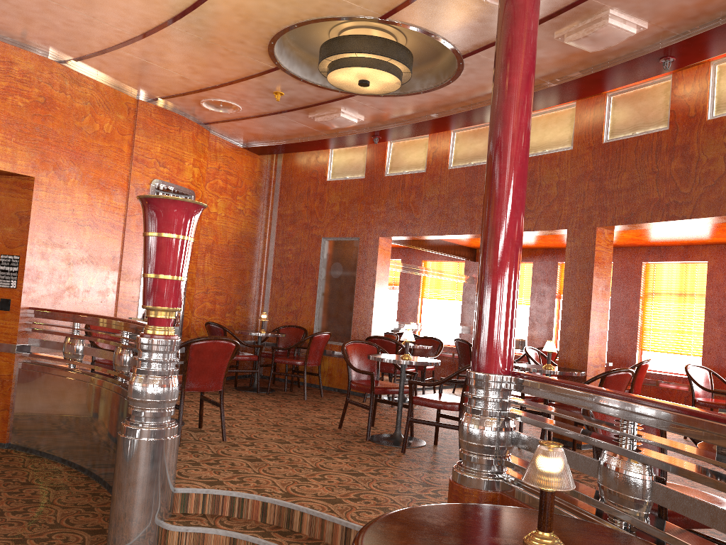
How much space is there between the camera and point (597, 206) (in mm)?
5856

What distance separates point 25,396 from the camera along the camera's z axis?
18.4 ft

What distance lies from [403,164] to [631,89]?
2.96 meters

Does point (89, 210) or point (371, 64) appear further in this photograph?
point (89, 210)

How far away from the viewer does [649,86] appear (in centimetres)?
556

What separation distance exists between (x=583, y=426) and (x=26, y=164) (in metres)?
5.58

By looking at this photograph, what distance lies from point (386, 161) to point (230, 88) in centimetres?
246

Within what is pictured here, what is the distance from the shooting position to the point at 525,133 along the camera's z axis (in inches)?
121

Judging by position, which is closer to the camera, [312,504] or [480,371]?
[480,371]

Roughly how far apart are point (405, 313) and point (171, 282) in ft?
18.4

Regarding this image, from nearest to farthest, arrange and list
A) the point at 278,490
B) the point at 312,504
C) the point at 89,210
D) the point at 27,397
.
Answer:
the point at 312,504 < the point at 278,490 < the point at 27,397 < the point at 89,210

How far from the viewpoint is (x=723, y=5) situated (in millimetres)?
3966

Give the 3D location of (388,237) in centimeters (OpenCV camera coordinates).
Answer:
(32, -56, 802)

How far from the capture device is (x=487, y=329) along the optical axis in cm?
302

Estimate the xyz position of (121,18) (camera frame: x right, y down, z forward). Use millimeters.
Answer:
(-1882, -2050, 4902)

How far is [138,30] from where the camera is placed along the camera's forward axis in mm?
5100

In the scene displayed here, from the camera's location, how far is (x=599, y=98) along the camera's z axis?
5952mm

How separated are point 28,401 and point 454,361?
6.17 metres

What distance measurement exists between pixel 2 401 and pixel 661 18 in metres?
6.12

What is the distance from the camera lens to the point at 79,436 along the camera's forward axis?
5.17 meters

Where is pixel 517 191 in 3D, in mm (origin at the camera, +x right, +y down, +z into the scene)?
(746, -435, 3042)

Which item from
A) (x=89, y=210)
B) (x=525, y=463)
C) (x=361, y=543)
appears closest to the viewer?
(x=361, y=543)

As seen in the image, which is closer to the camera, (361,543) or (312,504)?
(361,543)
